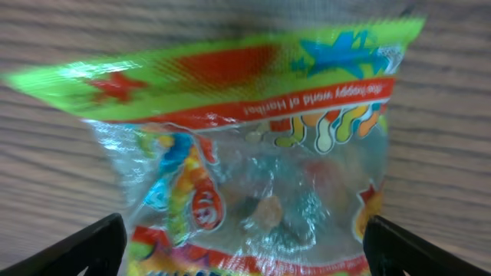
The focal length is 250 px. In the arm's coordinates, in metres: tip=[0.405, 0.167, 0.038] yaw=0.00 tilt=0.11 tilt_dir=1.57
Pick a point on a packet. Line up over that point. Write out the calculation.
Packet: pixel (246, 117)
Where the gripper would land: (243, 193)
Offset right in the image: about 0.002 m
Offset up in the image: about 0.035 m
Image right, in the arm's axes = (cos(yaw), sin(yaw)) = (cos(0.00), sin(0.00)) = (1.000, 0.000)
Image up, in the arm's axes = (-sin(yaw), cos(yaw)) = (0.000, 1.000)
Move = offset right * image right + offset up * image up = 0.002 * (1.000, 0.000) + 0.035 * (0.000, 1.000) = (0.002, 0.035) m
Goal = tip + move = (0.405, 0.167) + (0.002, 0.035) = (0.407, 0.202) m
Distance to move = sqrt(0.002^2 + 0.035^2) = 0.035 m
Lined up before the move (within 0.02 m)? 0.035 >= 0.02, so no
